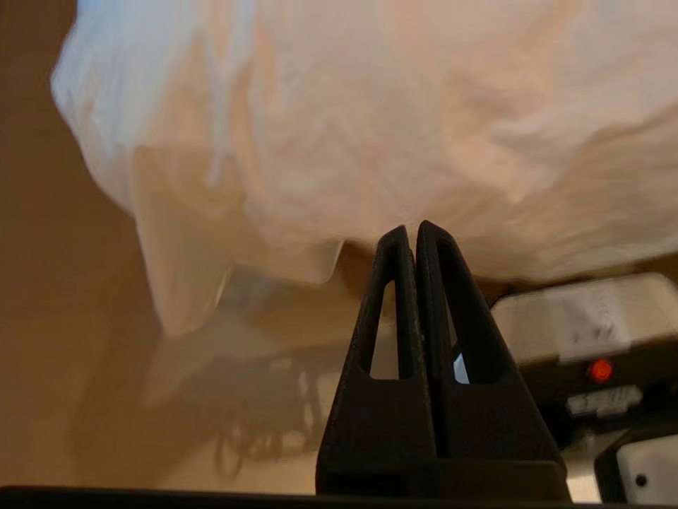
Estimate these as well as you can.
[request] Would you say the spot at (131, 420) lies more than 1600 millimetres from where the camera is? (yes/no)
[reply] No.
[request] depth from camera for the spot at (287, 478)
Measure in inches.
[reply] That's 34.6 inches.
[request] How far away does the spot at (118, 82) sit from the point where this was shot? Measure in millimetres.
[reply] Close to 373 millimetres.
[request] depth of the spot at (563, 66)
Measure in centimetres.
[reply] Estimated at 35.9 centimetres.
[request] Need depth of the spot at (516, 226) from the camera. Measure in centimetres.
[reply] Maybe 44.0 centimetres.
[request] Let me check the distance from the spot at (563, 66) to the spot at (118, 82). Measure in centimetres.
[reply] Somewhere around 35.2 centimetres.
